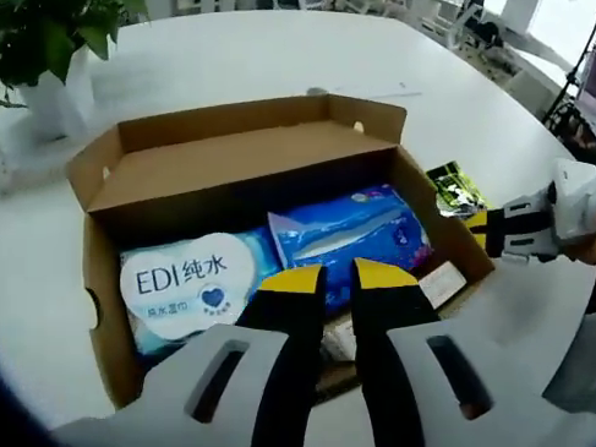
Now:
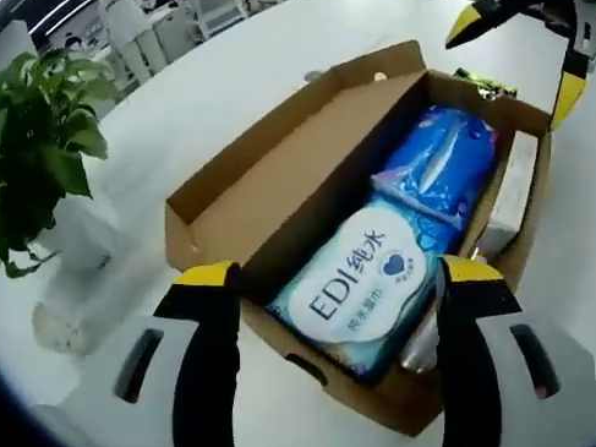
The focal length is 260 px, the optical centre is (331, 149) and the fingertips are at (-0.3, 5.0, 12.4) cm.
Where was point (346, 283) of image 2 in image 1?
[170, 280]
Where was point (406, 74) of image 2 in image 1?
[379, 138]
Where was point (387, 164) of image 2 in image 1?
[291, 212]
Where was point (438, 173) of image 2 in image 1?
[329, 250]
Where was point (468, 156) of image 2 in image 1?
[373, 254]
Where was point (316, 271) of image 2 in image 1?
[161, 253]
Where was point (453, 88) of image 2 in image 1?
[413, 180]
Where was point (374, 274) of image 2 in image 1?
[193, 290]
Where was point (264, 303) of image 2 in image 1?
[121, 247]
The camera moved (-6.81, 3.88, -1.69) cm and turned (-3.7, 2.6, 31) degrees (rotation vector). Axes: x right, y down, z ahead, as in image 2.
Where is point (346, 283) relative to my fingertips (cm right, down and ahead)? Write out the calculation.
Same point in image 1: (170, 280)
Lens distortion: too large to triangulate
Depth by eye ≈ 16.0 cm
Right of the camera ≈ 1.0 cm
Down from the camera ≈ 9.1 cm
Offset = (right, down, depth) - fingertips = (1.0, 9.1, 16.0) - (-0.3, 5.0, 12.4) = (1.3, 4.1, 3.6) cm
Between the fingers? no
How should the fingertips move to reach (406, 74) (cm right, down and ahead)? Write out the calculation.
Same point in image 1: (379, 138)
Lens distortion: too large to triangulate
Depth by eye ≈ 29.5 cm
Right of the camera ≈ 9.1 cm
Down from the camera ≈ -9.1 cm
Offset = (right, down, depth) - fingertips = (9.1, -9.1, 29.5) - (-0.3, 5.0, 12.4) = (9.4, -14.1, 17.1) cm
Between the fingers? no
